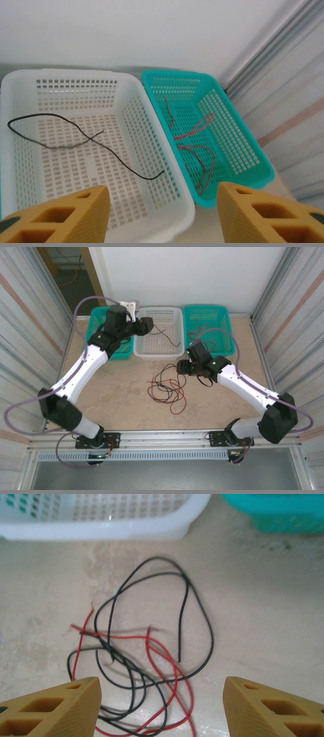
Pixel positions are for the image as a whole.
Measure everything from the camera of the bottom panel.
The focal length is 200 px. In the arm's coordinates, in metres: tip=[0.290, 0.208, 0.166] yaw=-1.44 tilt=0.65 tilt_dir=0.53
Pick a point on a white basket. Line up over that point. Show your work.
White basket: at (101, 529)
Where the gripper would land: (198, 657)
Error right in the picture ≈ -0.066 m
Error up in the picture ≈ 0.114 m
Picture right, in the arm's axes = (cos(yaw), sin(yaw)) = (cos(-1.44), sin(-1.44)) = (0.130, -0.991)
Picture up, in the arm's axes = (-sin(yaw), cos(yaw)) = (0.991, 0.130)
Move = error right × picture right + error up × picture up = -0.066 × (0.130, -0.991) + 0.114 × (0.991, 0.130) = (0.104, 0.080) m
Target = tip + move = (0.290, 0.208) + (0.104, 0.080) = (0.394, 0.288) m
Length of the move = √(0.104² + 0.080²) = 0.131 m
Lined up already (within 0.02 m)? 0.131 ≥ 0.02, so no
